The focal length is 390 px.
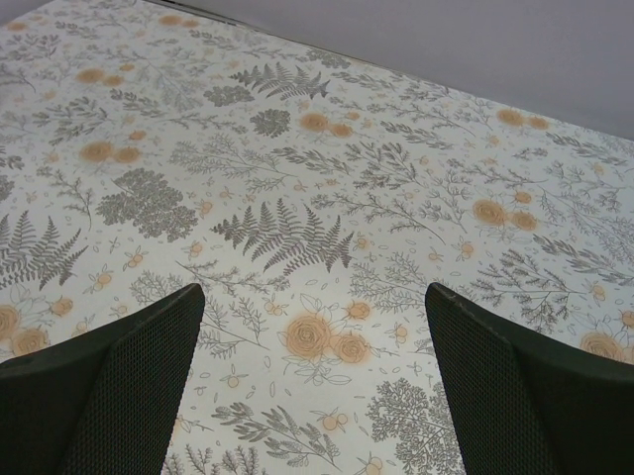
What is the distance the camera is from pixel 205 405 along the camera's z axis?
12.74 inches

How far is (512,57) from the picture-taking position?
1.864ft

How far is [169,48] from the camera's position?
2.115ft

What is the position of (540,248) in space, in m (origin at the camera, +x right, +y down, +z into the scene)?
(0.249, 0.008, 0.432)

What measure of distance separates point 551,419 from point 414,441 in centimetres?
27.9

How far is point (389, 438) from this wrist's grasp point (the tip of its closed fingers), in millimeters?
225

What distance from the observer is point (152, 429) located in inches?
4.07

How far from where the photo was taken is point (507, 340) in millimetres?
88

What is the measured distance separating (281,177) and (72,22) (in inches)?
21.30

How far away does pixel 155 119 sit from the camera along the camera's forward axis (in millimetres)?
537

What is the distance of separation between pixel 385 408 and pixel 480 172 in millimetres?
325

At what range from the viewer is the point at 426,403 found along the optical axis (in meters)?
0.332

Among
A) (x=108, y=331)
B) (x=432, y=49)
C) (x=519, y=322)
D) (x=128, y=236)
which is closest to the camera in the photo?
(x=108, y=331)

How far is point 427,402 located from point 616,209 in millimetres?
354

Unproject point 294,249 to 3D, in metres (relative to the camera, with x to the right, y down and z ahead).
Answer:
(-0.024, 0.008, 0.419)

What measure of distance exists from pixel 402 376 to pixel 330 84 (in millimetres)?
450

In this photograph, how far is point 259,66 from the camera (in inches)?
24.48

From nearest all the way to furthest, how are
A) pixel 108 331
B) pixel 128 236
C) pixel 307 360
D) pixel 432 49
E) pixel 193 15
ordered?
pixel 108 331 < pixel 307 360 < pixel 128 236 < pixel 432 49 < pixel 193 15

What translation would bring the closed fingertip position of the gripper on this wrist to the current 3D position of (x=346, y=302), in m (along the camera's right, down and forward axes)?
(0.030, 0.040, 0.236)

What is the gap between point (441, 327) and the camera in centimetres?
13.1

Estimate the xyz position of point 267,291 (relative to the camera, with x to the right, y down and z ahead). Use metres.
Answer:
(-0.049, 0.049, 0.388)

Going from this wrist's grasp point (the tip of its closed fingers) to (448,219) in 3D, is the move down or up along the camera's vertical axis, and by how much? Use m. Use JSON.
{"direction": "up", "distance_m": 0.046}

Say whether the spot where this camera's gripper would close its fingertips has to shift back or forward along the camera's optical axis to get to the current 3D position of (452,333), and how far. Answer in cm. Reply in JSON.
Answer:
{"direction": "back", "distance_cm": 2.9}

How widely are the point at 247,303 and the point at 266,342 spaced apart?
0.150 feet

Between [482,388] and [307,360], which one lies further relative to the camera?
[307,360]

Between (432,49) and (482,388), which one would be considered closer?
(482,388)

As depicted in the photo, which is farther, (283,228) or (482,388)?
(283,228)
